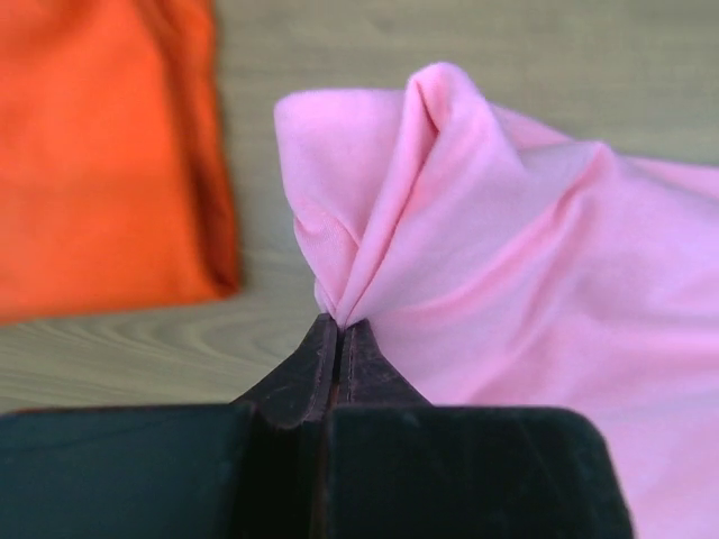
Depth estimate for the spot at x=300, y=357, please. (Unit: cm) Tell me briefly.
Roughly 10.3 cm from the viewpoint.

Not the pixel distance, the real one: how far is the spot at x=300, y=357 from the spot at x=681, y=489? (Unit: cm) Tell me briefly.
About 20.6 cm, straight-line.

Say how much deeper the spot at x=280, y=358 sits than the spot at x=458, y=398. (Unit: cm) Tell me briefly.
Roughly 5.8 cm farther from the camera.

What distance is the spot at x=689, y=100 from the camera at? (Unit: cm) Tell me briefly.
19.1 cm, roughly.

